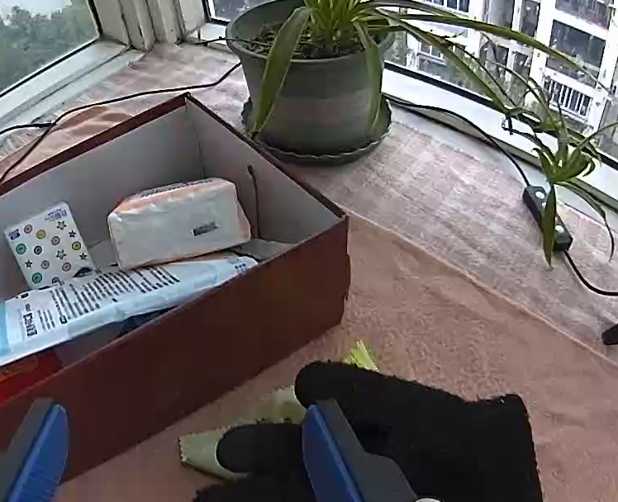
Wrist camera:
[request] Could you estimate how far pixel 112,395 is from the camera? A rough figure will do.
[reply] About 0.25 m from the camera.
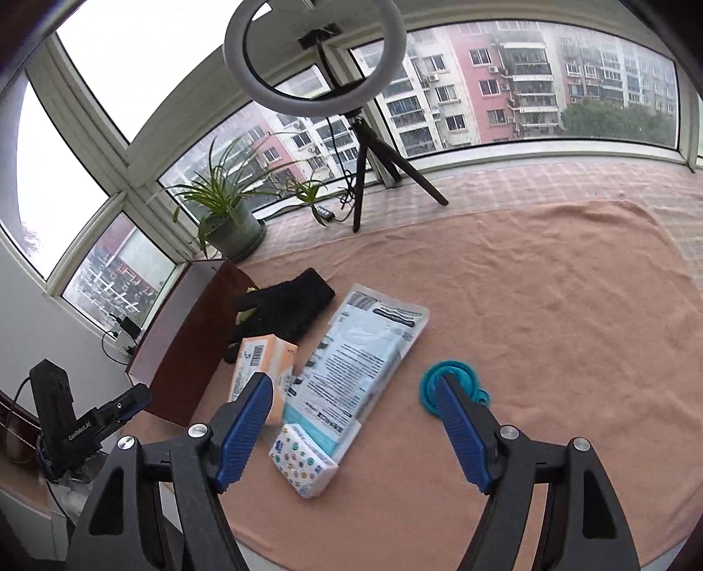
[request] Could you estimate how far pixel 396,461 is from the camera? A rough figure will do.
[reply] About 0.24 m from the camera.
